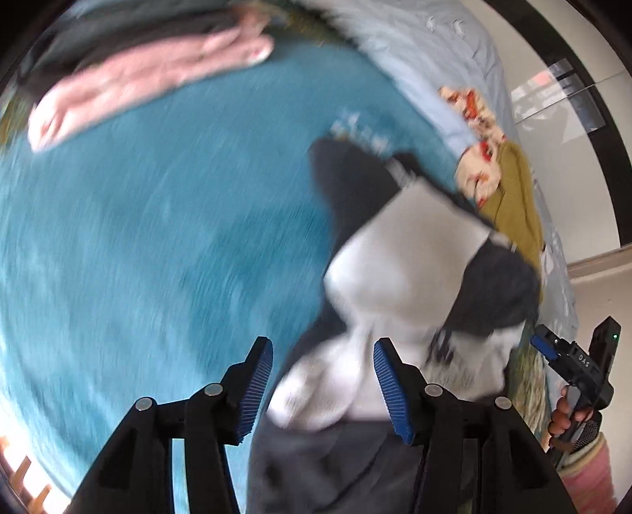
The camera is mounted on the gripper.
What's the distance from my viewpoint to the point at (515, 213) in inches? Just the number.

14

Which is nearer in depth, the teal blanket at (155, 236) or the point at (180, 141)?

teal blanket at (155, 236)

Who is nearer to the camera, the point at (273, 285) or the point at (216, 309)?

point at (216, 309)

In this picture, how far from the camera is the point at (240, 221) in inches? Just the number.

8

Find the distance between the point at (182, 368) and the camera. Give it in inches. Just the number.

6

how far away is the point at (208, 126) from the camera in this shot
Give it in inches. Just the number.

9

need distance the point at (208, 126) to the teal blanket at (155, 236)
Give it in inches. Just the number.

5

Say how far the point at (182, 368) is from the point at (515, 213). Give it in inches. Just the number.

22

